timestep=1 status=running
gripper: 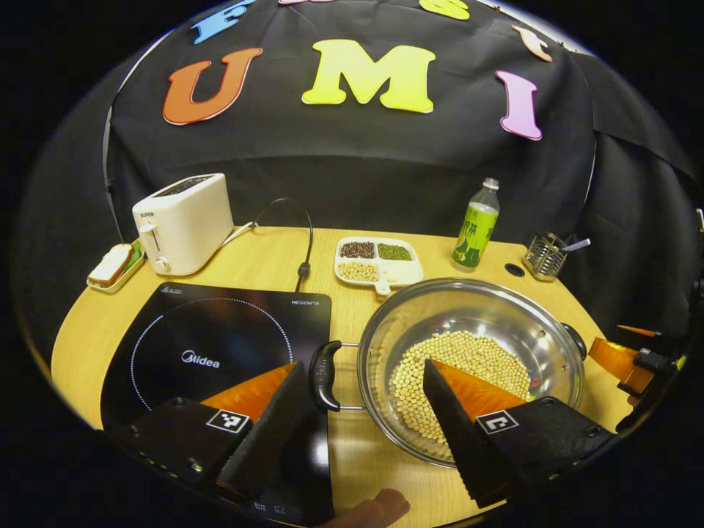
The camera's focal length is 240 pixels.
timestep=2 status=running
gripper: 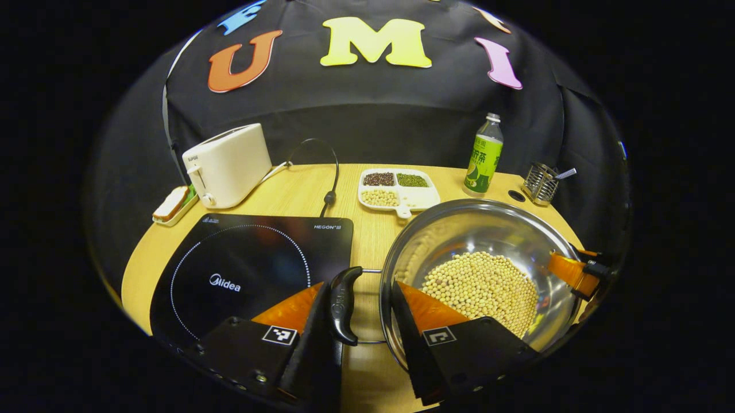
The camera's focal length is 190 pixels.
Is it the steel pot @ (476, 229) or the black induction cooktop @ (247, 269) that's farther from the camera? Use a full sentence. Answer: Out of the steel pot @ (476, 229) and the black induction cooktop @ (247, 269), the one further from the camera is the steel pot.
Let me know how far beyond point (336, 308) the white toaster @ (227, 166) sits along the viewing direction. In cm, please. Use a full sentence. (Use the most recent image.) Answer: Behind point (336, 308), at a greater camera distance, sits the white toaster @ (227, 166), by 15.7 centimeters.
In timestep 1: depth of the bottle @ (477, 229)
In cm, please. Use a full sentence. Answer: Relative to the camera, the bottle @ (477, 229) sits at a depth of 36.0 centimeters.
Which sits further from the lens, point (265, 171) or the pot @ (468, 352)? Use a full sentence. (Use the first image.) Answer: Measured from the camera, the farther of the pot @ (468, 352) and point (265, 171) is point (265, 171).
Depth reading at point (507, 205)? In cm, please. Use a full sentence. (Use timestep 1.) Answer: Measured from the camera, point (507, 205) is 57.5 centimeters away.
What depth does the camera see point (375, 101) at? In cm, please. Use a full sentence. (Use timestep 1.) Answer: The camera is separated from point (375, 101) by 45.2 centimeters.
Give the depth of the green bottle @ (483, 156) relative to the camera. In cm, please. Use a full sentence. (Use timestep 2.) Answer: The photo places the green bottle @ (483, 156) at a depth of 28.0 centimeters.
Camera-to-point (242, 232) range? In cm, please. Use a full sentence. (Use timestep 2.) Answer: The photo places point (242, 232) at a depth of 20.6 centimeters.
